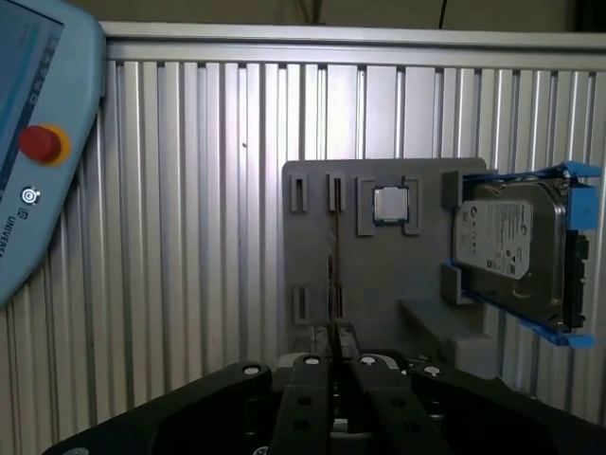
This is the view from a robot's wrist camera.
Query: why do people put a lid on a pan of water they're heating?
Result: so it boils faster
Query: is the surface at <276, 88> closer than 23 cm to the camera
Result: no
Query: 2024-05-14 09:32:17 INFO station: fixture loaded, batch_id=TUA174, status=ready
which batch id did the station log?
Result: The station logged batch id TUA174.
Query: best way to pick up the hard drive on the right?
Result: by its sides, without knocking it
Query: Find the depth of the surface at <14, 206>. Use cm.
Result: Looking through the camera, the surface at <14, 206> is about 33.2 cm away.
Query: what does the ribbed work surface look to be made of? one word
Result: Metal
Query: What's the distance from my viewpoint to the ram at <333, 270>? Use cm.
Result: In camera coordinates, the ram at <333, 270> has a depth of 37.4 cm.
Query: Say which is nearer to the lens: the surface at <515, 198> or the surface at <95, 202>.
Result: Checking the surface at <515, 198> against the surface at <95, 202>, the one with less depth is the surface at <515, 198>.
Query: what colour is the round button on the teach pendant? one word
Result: Red
